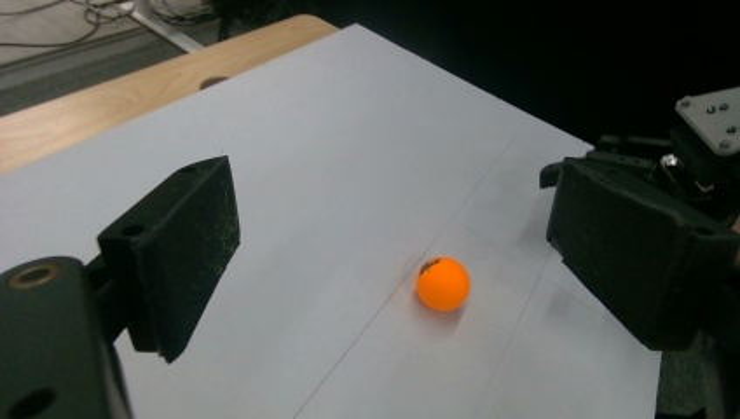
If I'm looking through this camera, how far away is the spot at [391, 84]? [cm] I'd say 50 cm.
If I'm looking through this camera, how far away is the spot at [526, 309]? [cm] I'd say 31 cm.
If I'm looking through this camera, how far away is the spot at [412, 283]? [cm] I'd say 31 cm.
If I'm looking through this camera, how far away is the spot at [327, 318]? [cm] I'd say 27 cm.
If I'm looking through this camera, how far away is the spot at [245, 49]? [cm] I'd say 53 cm.
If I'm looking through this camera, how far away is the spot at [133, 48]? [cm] I'd say 163 cm.
